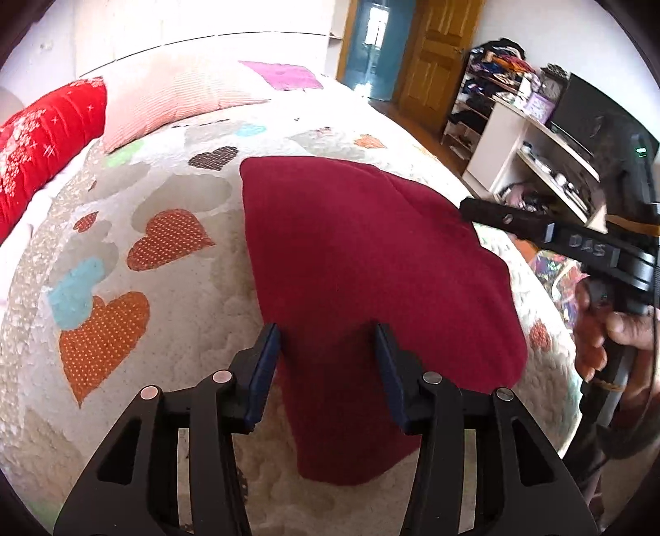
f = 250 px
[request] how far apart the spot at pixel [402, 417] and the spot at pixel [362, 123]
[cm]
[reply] 53.7
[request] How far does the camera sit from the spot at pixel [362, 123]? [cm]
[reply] 46.7
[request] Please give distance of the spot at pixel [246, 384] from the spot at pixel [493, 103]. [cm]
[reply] 213.3
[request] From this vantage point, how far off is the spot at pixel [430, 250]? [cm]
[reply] 17.6
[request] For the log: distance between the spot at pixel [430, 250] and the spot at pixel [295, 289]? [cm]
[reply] 10.2
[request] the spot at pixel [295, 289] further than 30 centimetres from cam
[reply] no
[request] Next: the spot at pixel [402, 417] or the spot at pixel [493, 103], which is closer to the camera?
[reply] spot at pixel [402, 417]
